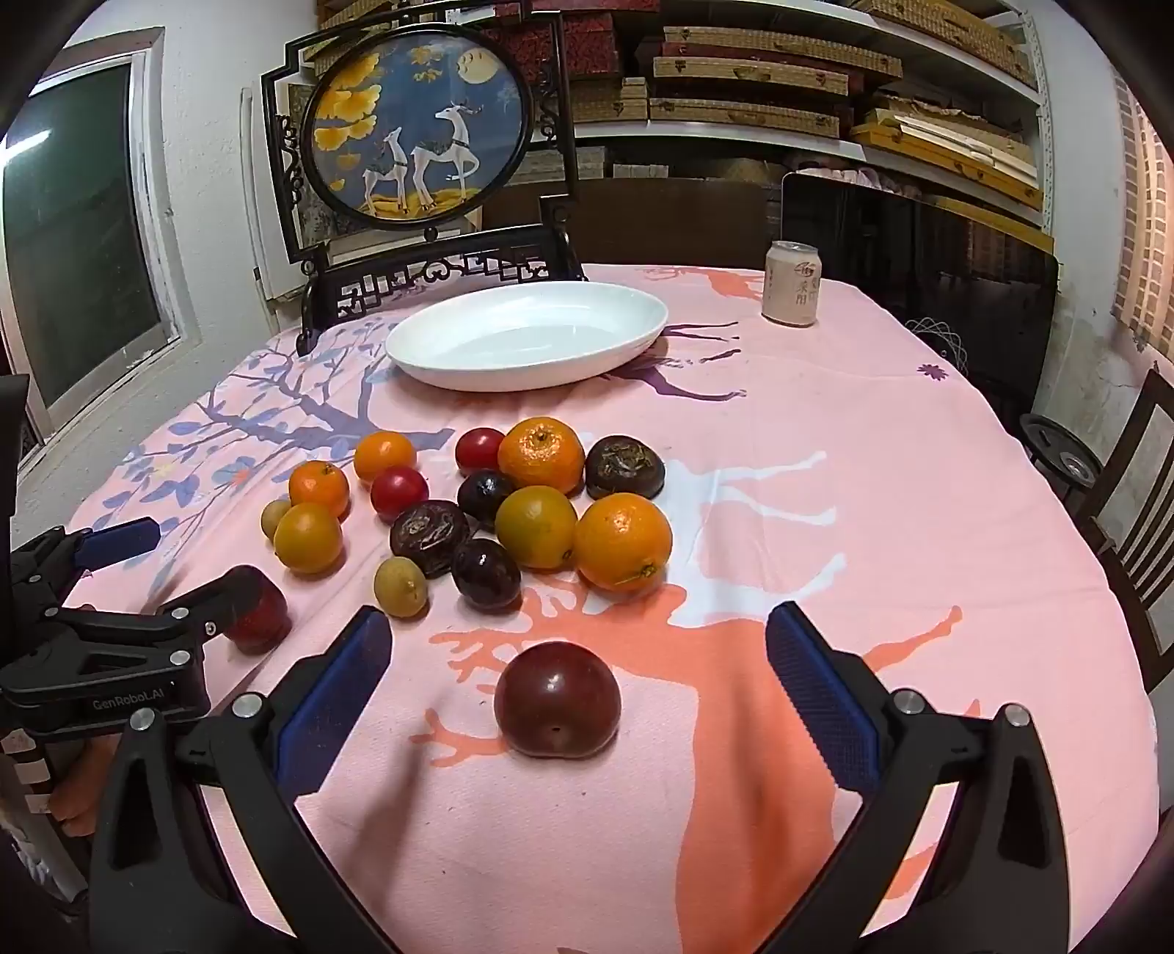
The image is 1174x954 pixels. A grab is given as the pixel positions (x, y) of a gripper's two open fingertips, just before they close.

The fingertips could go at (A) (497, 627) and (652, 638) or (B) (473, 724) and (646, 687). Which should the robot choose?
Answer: B

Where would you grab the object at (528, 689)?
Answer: [[472, 729], [648, 687]]

